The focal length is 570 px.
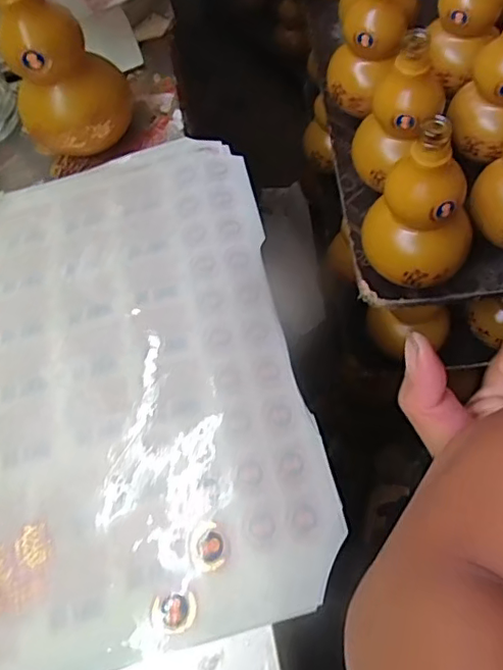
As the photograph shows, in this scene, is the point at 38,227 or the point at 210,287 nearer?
the point at 210,287

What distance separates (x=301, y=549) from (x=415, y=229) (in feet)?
0.912

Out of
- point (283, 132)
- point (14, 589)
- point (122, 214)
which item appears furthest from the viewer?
point (283, 132)

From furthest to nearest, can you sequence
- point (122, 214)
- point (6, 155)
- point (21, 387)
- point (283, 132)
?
point (283, 132) → point (6, 155) → point (122, 214) → point (21, 387)

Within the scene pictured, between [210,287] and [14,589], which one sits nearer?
[14,589]

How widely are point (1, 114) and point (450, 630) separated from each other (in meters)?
0.628

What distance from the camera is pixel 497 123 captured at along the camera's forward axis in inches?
22.25

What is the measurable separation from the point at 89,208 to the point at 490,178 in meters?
0.380

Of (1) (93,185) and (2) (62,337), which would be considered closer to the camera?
(2) (62,337)

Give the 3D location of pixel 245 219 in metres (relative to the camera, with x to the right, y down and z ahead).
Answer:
(-0.005, -0.102, 0.498)

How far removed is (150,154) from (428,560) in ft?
1.511

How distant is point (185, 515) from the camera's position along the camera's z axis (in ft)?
1.272

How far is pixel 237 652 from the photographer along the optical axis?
350 millimetres

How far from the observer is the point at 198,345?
0.445 meters

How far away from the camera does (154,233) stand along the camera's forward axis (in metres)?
0.497

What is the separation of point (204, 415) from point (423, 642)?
10.45 inches

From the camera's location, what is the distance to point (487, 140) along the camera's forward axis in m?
0.574

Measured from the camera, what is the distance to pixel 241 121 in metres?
1.194

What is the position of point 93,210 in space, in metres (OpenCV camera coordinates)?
(-0.140, -0.113, 0.518)

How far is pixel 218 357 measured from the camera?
435mm

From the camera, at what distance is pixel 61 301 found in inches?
18.75

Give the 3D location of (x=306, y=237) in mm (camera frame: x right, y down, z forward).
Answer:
(113, -202, 1152)

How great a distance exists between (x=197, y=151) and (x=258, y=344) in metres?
0.211
